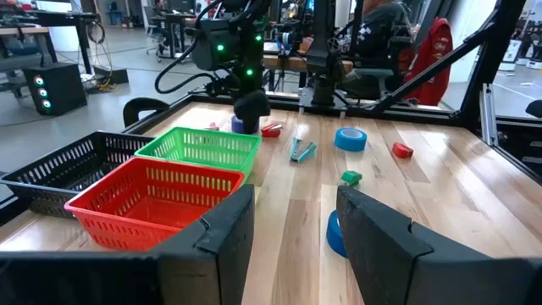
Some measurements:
From the viewpoint of this photo, the spot at column 487, row 196 is 0.419 meters away.
Of the spot at column 129, row 41 and the spot at column 4, row 87, the more distant from the viewpoint is the spot at column 129, row 41.
The distance between the lens and the spot at column 251, row 160 is 0.399 meters.
The picture puts the spot at column 125, row 247 at a depth of 0.282 meters.
In terms of distance to the camera, between the spot at column 145, row 123 and the spot at column 176, row 30 the larger belongs to the spot at column 176, row 30.
The spot at column 251, row 160 and the spot at column 4, row 87 sit about 3.408 meters from each other.
